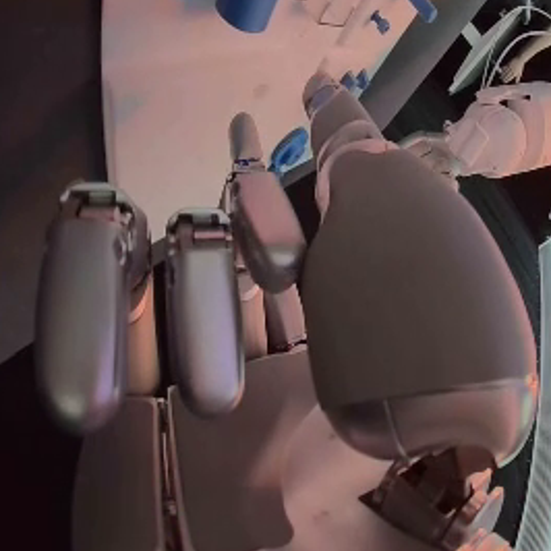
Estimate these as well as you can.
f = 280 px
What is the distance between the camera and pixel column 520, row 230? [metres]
1.901 m from the camera.

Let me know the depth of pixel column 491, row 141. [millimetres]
It's about 267 mm away.

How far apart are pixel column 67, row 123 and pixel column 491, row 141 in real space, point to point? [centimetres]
Just about 43.1 cm.

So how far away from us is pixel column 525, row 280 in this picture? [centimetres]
168.7 cm.

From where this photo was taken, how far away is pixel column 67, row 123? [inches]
Around 5.1 in.

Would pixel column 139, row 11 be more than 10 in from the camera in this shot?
No.

